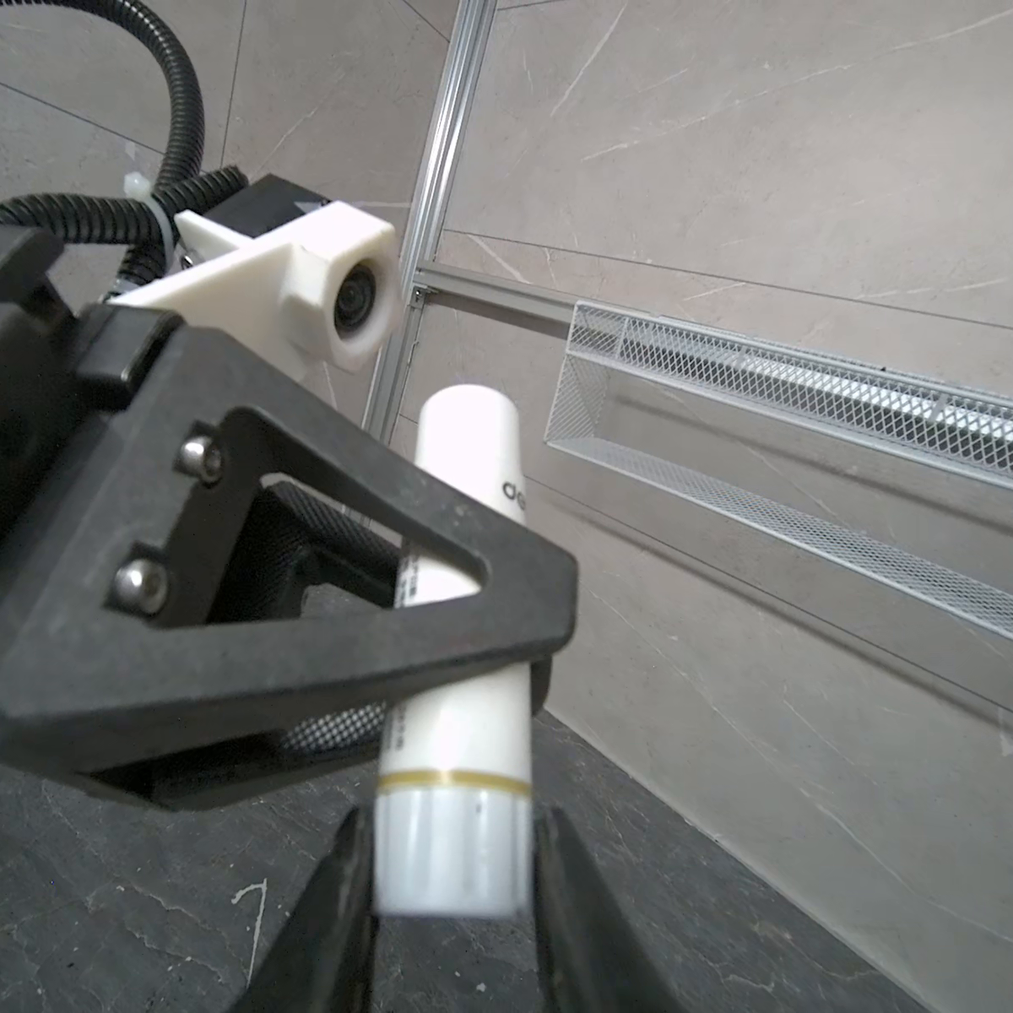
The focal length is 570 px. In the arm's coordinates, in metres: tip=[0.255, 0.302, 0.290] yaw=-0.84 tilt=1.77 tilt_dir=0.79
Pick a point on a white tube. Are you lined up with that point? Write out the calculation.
White tube: pixel (455, 701)
Where the gripper would land if lowered straight down: (452, 831)
Offset right in the image ≈ -0.006 m
Offset up in the image ≈ 0.000 m
Image right, in the arm's axes = (cos(yaw), sin(yaw)) = (cos(-0.84), sin(-0.84)) = (0.667, -0.745)
Image up, in the arm's axes = (-sin(yaw), cos(yaw)) = (0.745, 0.667)
Move = offset right × image right + offset up × image up = -0.006 × (0.667, -0.745) + 0.000 × (0.745, 0.667) = (-0.004, 0.004) m
New position = tip + move = (0.255, 0.302) + (-0.004, 0.004) = (0.251, 0.306) m
Length of the move = √((-0.004)² + 0.004²) = 0.006 m
Lined up (within 0.02 m)? 0.006 < 0.02, so yes
